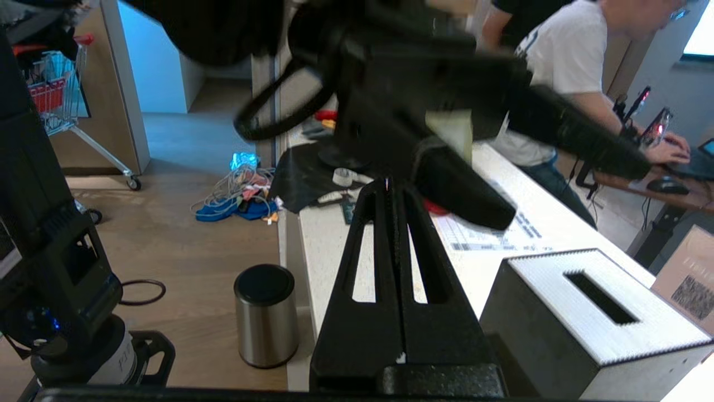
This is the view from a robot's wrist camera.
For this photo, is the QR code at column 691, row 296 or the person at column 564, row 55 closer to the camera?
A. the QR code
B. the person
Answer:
A.
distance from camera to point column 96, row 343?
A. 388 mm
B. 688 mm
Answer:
A.
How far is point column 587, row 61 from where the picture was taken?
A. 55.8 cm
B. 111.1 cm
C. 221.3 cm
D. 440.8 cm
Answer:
B.
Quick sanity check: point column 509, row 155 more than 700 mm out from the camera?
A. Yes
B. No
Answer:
A.
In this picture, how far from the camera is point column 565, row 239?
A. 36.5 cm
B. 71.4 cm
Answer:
B.
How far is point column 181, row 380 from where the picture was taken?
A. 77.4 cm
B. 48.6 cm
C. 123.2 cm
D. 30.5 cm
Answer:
C.
